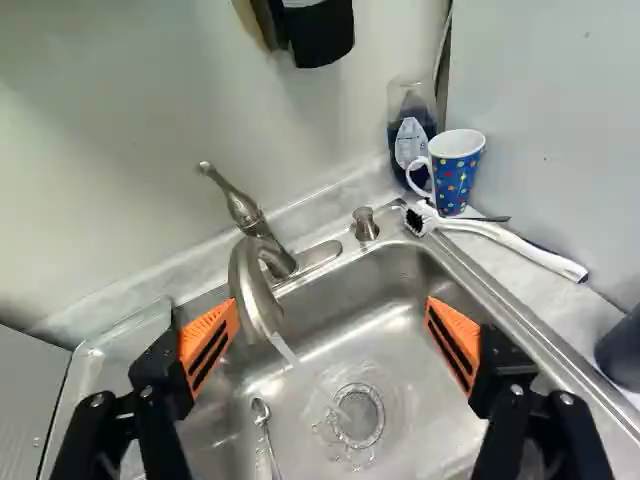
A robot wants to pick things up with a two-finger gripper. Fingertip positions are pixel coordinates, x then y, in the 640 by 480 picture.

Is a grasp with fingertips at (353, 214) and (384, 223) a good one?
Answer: Yes

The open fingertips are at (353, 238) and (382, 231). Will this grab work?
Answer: No

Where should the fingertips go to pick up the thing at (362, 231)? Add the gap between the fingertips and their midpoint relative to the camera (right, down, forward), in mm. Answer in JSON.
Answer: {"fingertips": [[351, 227], [379, 220]], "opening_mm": 61, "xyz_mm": [76, -54, 507]}

